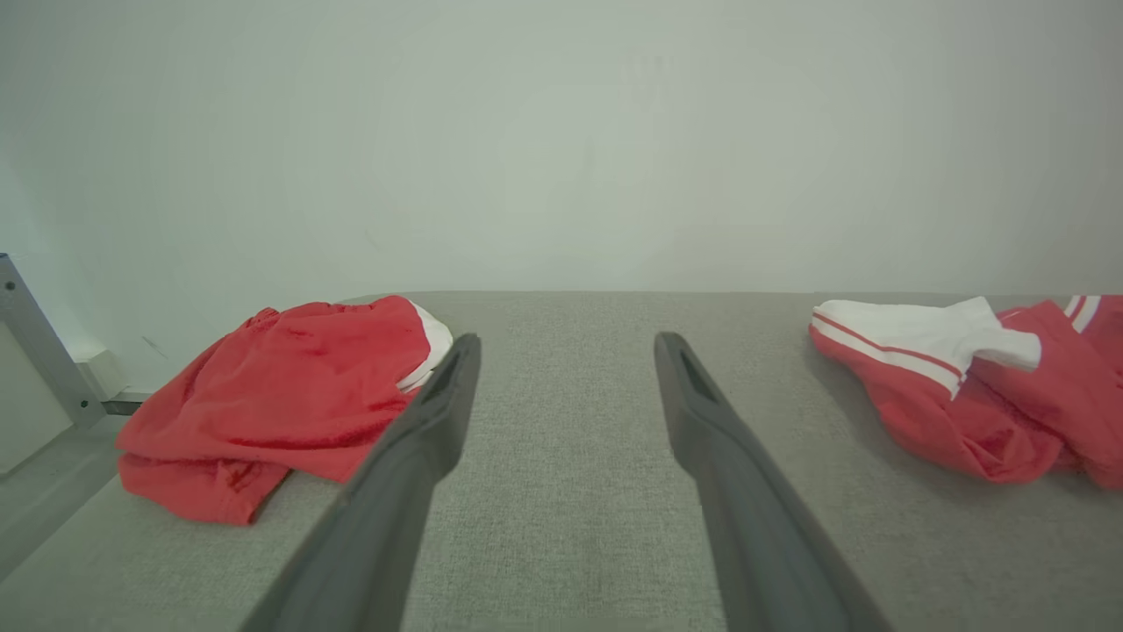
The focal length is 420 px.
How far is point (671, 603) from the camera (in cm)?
19.3
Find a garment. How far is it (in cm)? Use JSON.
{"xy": [282, 402], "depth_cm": 28.4}
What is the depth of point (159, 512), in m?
0.242
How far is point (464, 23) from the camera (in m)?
0.520
